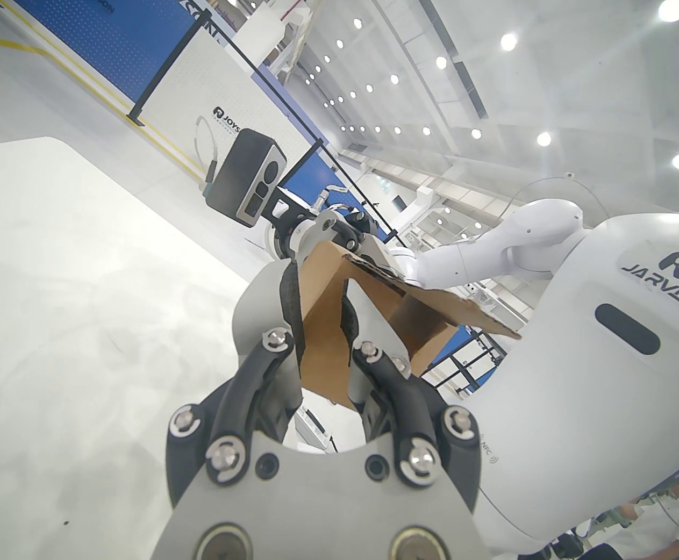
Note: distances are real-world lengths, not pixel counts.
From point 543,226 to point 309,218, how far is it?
0.411 meters

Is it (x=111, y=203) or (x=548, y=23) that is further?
(x=548, y=23)

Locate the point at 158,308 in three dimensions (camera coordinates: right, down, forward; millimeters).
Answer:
(-270, 42, 361)

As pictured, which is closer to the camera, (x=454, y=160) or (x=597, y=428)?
(x=597, y=428)

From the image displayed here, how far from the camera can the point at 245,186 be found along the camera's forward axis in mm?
186

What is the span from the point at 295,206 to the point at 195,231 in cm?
187.0

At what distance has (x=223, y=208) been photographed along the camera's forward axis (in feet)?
0.613

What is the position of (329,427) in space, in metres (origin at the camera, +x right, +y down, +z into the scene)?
(-0.059, 0.870, 1.481)

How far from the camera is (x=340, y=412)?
168.1 cm

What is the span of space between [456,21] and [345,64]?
2735 mm

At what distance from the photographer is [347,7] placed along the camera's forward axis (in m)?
4.407

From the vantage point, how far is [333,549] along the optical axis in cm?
4.4

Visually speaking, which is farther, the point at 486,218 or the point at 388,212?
the point at 388,212

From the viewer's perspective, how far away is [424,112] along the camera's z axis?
501.6 centimetres

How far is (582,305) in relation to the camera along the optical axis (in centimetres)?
31.0

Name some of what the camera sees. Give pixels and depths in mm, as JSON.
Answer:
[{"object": "counter", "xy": [102, 266], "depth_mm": 329}, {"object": "carton", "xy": [323, 346], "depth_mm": 147}]

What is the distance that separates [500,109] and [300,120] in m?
3.336

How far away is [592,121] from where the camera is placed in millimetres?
3129
